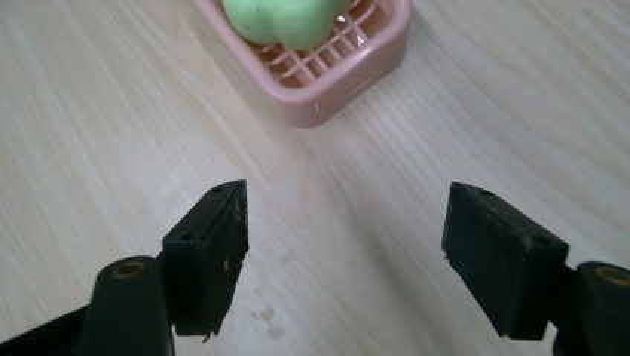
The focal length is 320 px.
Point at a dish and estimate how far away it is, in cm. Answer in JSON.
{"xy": [349, 77], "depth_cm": 15.6}
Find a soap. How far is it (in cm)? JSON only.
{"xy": [287, 20], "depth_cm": 14.1}
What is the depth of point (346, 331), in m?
0.163
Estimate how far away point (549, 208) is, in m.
0.158
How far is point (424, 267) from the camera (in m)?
0.162
